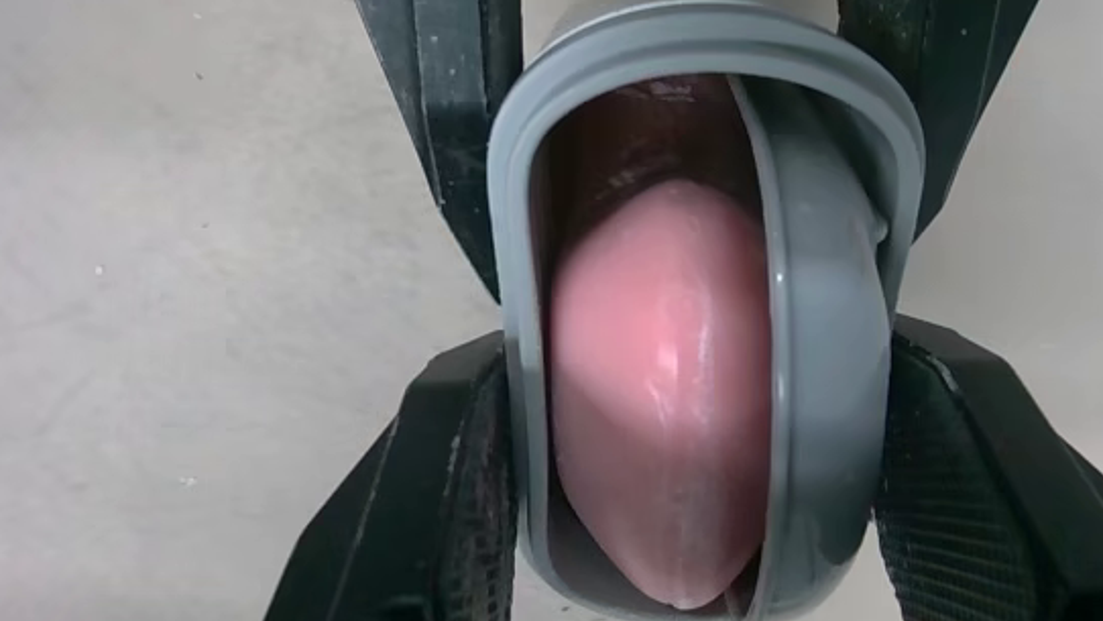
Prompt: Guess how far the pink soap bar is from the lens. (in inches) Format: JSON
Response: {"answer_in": 2.6}

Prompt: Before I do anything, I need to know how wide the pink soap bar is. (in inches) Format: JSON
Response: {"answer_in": 0.8}

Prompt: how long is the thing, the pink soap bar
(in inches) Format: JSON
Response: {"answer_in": 1.5}

